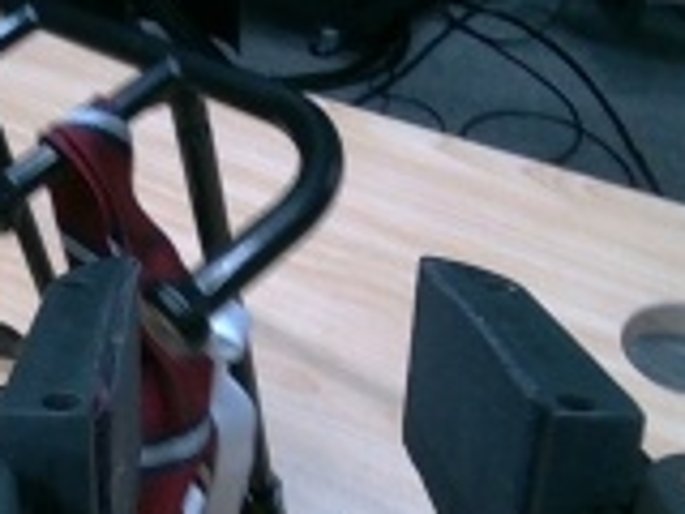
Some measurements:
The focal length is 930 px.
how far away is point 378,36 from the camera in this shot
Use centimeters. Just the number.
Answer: 178.3
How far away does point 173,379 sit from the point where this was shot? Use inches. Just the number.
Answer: 6.3
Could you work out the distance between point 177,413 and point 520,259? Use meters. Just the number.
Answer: 0.280
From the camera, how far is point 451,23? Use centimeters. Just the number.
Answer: 186.9
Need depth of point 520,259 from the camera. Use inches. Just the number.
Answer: 16.6
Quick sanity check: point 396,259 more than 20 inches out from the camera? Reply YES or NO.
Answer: NO
